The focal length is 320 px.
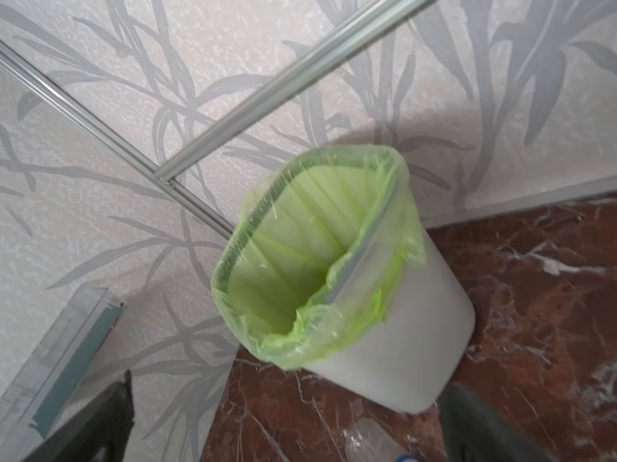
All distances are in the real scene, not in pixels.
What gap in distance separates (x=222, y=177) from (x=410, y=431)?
614mm

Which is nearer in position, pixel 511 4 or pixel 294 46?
pixel 511 4

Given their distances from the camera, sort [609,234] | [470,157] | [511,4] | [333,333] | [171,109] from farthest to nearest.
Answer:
[171,109], [470,157], [609,234], [511,4], [333,333]

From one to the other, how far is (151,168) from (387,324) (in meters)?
0.702

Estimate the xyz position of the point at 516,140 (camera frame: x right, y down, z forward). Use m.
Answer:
(0.315, -0.131, 0.516)

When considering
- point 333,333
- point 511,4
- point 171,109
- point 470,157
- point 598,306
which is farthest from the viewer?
point 171,109

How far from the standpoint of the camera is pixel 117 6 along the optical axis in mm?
489

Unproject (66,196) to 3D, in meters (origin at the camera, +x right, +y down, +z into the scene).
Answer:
(-0.544, -0.072, 0.672)

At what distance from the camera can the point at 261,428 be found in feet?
2.179

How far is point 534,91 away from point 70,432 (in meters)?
0.567

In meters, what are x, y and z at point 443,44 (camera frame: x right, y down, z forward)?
(0.177, -0.234, 0.433)

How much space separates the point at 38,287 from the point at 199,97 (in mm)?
490

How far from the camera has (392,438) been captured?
19.80 inches

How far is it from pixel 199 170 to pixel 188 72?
0.268m

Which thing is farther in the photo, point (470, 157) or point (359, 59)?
point (470, 157)

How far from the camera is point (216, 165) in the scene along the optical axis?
29.87 inches

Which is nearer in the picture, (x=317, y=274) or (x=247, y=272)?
(x=247, y=272)

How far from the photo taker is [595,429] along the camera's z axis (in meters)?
0.382

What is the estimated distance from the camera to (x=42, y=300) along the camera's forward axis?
619 mm

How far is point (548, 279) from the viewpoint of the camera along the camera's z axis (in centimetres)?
48.5

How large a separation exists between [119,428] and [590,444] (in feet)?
1.587

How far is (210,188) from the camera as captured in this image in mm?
839

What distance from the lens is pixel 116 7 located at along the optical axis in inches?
19.36
